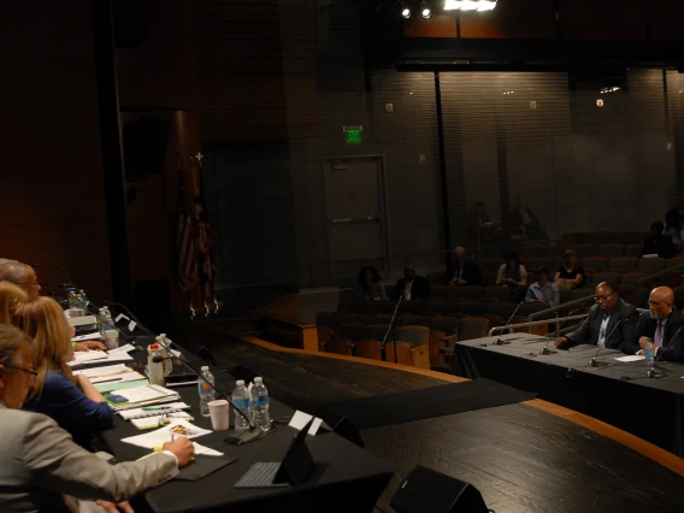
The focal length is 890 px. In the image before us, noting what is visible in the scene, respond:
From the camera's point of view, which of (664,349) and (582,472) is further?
(664,349)

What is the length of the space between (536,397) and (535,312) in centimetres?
225

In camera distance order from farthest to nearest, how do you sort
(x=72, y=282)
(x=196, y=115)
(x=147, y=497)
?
1. (x=196, y=115)
2. (x=72, y=282)
3. (x=147, y=497)

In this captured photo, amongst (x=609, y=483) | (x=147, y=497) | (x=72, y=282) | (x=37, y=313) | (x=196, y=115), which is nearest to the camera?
(x=147, y=497)

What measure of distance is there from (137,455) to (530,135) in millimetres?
12517

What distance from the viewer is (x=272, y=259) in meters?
13.0

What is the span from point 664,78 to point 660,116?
67cm

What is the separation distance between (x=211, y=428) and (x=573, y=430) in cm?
253

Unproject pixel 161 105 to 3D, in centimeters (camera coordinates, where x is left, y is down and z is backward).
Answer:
(216, -181, -1081)

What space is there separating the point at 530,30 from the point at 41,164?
25.3ft

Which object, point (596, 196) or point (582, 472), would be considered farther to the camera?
point (596, 196)

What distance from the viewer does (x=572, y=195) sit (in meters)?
14.7

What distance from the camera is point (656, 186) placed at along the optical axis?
49.9 ft

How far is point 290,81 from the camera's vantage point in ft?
41.3

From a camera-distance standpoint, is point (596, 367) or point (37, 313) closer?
point (37, 313)

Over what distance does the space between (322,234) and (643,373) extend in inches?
317

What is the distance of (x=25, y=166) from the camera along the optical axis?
9474mm

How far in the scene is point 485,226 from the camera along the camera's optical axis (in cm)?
1397

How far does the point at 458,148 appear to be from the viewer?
45.9 ft

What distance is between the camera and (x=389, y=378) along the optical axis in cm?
662

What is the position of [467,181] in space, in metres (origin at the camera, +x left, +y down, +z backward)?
(-1.99, -1.19, -14.02)

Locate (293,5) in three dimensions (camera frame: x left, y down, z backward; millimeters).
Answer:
(685, -3535, -12596)

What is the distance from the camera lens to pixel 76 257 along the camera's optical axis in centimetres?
971
